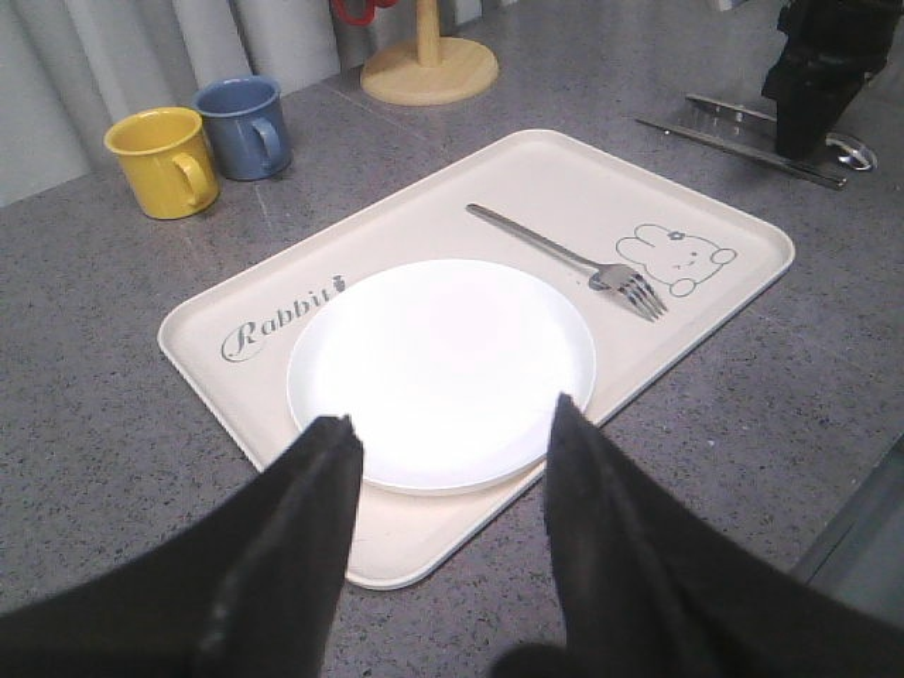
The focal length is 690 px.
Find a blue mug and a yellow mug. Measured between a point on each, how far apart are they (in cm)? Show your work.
Blue mug: at (240, 109), depth ~ 61.9 cm
Yellow mug: at (158, 144), depth ~ 58.4 cm
Offset across the image ~ 7.0 cm
Depth offset = 61.9 - 58.4 = 3.5 cm
Straight-line distance = sqrt(offset across the image**2 + depth offset**2) = sqrt(7.0**2 + 3.5**2) = 7.8 cm
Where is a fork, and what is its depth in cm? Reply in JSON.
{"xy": [619, 278], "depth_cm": 48.0}
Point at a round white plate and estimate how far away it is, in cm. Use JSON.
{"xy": [447, 356], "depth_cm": 43.3}
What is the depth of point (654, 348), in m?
0.432
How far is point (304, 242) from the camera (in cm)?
52.3
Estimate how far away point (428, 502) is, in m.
0.362
